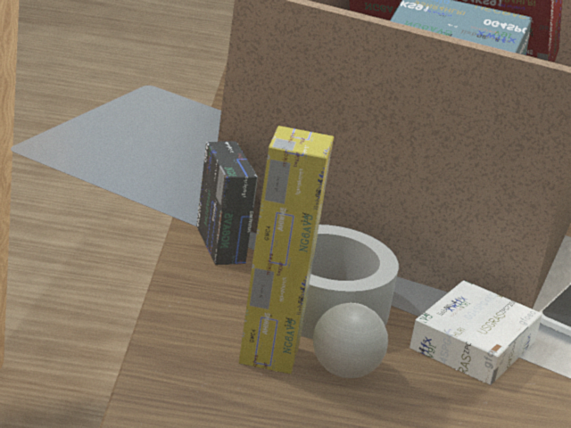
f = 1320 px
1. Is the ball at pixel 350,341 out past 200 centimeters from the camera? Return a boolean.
false
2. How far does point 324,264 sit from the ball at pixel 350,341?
15.5 centimeters
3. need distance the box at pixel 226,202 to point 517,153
24.2 centimeters
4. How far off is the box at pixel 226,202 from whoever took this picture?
110.1 centimeters
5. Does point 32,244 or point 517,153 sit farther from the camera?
point 32,244
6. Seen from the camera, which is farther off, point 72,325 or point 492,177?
point 72,325
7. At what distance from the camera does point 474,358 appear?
102.2 centimeters
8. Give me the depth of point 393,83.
108.3 centimeters
